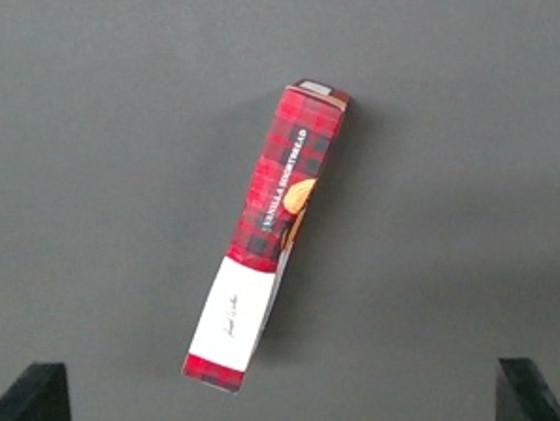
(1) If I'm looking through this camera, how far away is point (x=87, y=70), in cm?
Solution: 56.3 centimeters.
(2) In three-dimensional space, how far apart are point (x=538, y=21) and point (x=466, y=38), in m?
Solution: 0.054 meters.
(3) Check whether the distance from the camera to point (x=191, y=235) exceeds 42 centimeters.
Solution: Yes.
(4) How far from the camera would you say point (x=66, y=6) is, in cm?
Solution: 55.5 centimeters.
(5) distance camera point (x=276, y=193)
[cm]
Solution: 48.4 centimeters.
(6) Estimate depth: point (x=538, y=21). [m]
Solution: 0.517 meters.
